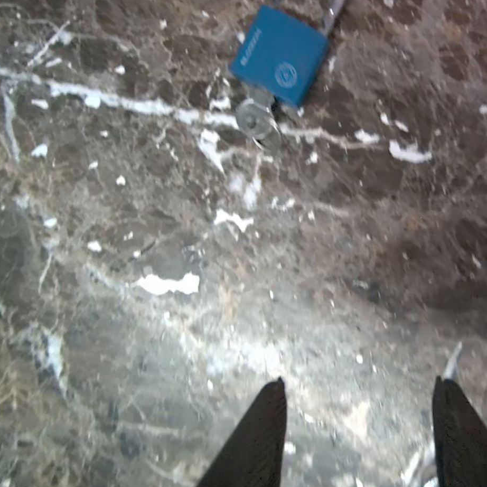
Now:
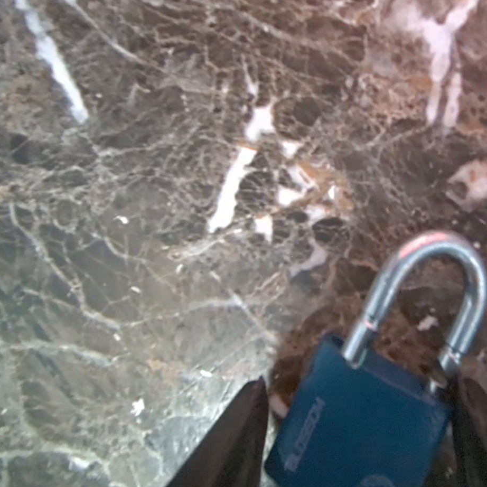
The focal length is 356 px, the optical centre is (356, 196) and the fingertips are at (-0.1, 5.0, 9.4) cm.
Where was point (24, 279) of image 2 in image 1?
out of view
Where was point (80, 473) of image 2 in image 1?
[122, 53]
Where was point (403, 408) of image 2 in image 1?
[304, 36]
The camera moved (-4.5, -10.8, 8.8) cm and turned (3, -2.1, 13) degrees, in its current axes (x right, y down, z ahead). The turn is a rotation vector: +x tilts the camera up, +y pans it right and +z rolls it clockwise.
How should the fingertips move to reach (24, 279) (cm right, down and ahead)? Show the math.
Same point in image 1: out of view, so can't triangulate
Depth by eye: about 11.1 cm
Right of the camera: about -10.4 cm
Down from the camera: about 2.4 cm
From the fingertips = (right, down, depth) - fingertips = (-10.4, 2.4, 11.1) - (-0.1, 5.0, 9.4) = (-10.3, -2.6, 1.7) cm
Is that point where the fingertips would close? no
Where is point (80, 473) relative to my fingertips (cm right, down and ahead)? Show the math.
Same point in image 1: (122, 53)
Lens distortion: small, but non-square pixels can throw off triangulation
Depth by eye: about 10.5 cm
Right of the camera: about -8.2 cm
Down from the camera: about 7.7 cm
From the fingertips = (right, down, depth) - fingertips = (-8.2, 7.7, 10.5) - (-0.1, 5.0, 9.4) = (-8.1, 2.7, 1.1) cm
Is that point where the fingertips would close? no
